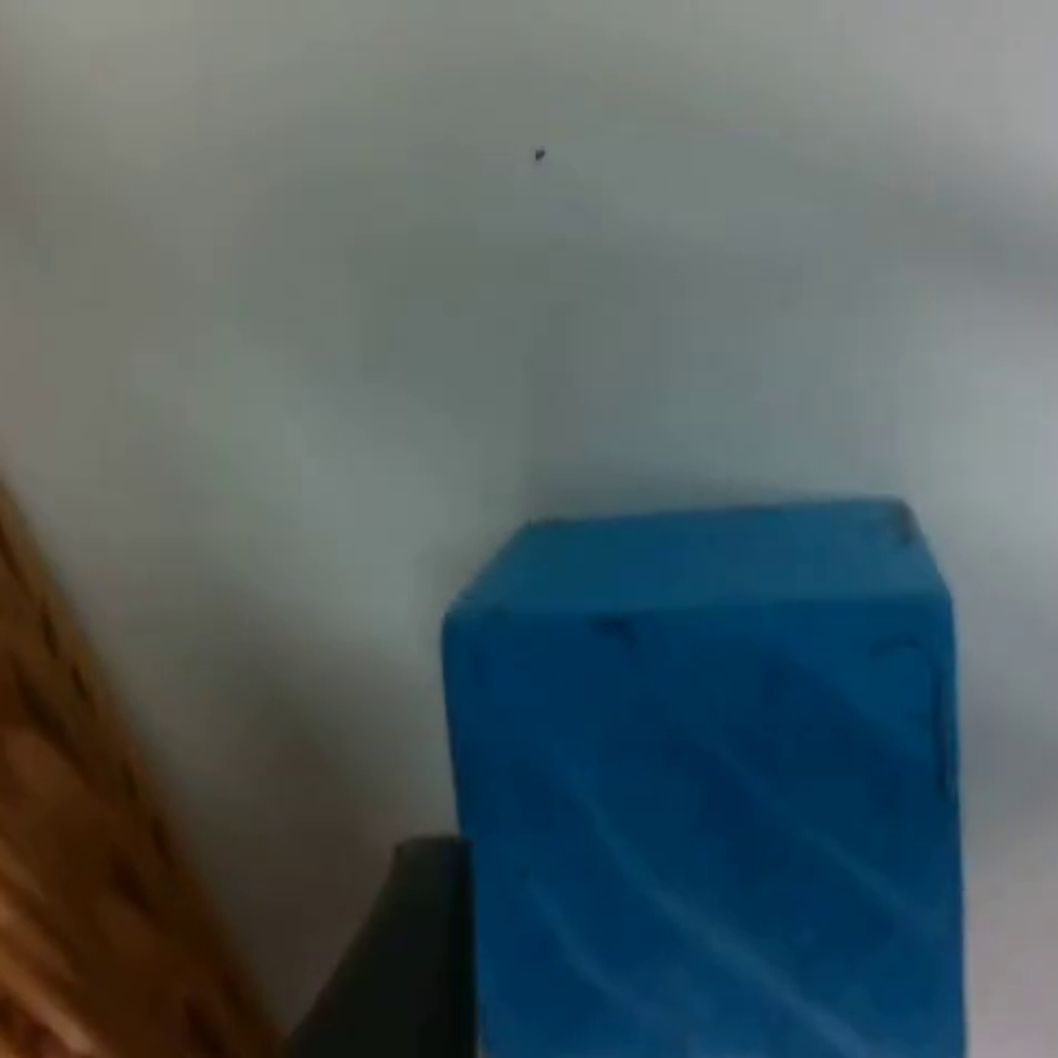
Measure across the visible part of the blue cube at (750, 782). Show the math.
Real size ≈ 4.6 cm
Edges: (458, 791), (958, 777)
Size in the image = sqrt((958 - 458)^2 + (791 - 777)^2) = 500 px
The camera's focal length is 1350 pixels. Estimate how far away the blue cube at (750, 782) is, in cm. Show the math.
Distance = focal length * real size / size in the image = 1350 * 4.6 / 500 = 12.4 cm
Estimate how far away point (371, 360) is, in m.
0.176
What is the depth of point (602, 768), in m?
0.129
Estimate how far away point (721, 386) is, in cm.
16.5
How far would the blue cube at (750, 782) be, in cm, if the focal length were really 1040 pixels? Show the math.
Distance = focal length * real size / size in the image = 1040 * 4.6 / 500 = 9.6 cm
